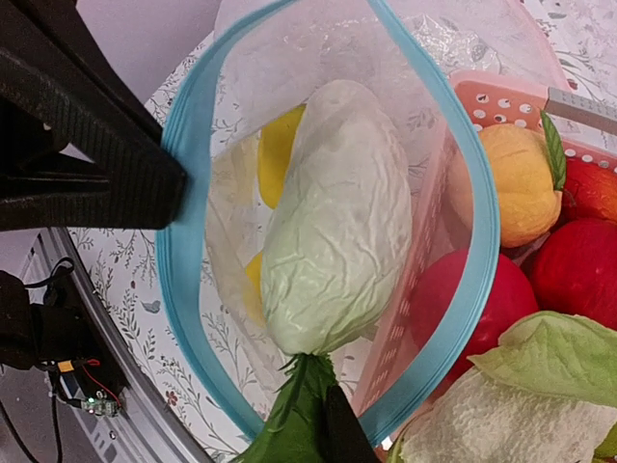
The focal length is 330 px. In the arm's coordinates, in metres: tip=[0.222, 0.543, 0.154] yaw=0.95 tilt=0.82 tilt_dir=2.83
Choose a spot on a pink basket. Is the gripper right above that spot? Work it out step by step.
Pink basket: pixel (494, 98)
Where the gripper would land: (375, 362)
Gap right in the picture ≈ 0.100 m
Gap up in the picture ≈ 0.150 m
Picture right, in the arm's axes = (cos(yaw), sin(yaw)) = (cos(0.95), sin(0.95)) = (0.582, 0.813)
Picture up, in the arm's axes = (-sin(yaw), cos(yaw)) = (-0.813, 0.582)
Move = gap right × picture right + gap up × picture up = 0.100 × (0.582, 0.813) + 0.150 × (-0.813, 0.582) = (-0.064, 0.169) m
Target = tip + move = (0.222, 0.543) + (-0.064, 0.169) = (0.158, 0.712) m
Distance to move = √((-0.064)² + 0.169²) = 0.181 m
Lined up (within 0.02 m)? 0.181 ≥ 0.02, so no
